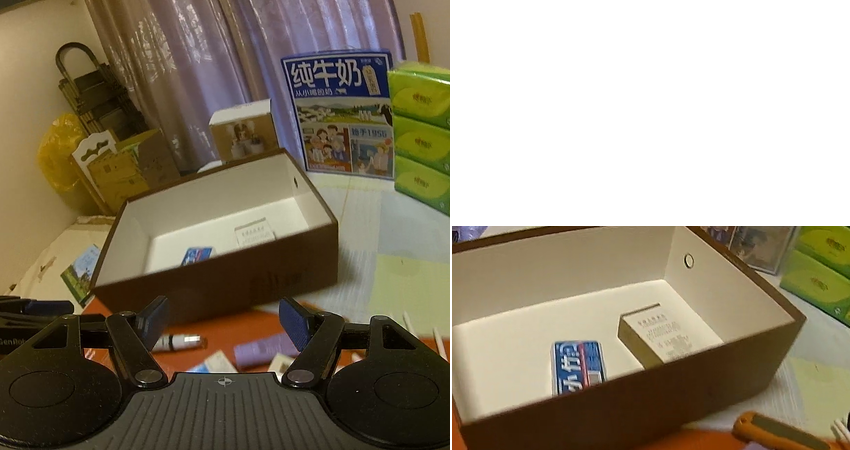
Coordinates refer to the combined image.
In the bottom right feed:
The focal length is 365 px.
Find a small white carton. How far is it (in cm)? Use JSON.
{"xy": [656, 335], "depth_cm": 41.0}
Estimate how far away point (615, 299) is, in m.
0.505
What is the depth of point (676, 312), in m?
0.503
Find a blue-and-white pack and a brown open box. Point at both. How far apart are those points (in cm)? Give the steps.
Blue-and-white pack: pixel (577, 366), depth ≈ 37.2 cm
Brown open box: pixel (642, 410), depth ≈ 30.3 cm
Difference in the image plane ≈ 7.2 cm
Depth difference = 37.2 - 30.3 = 6.9 cm
Distance = sqrt(difference in the image plane^2 + depth difference^2) = sqrt(7.2^2 + 6.9^2) = 10.0 cm
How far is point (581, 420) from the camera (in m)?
0.271
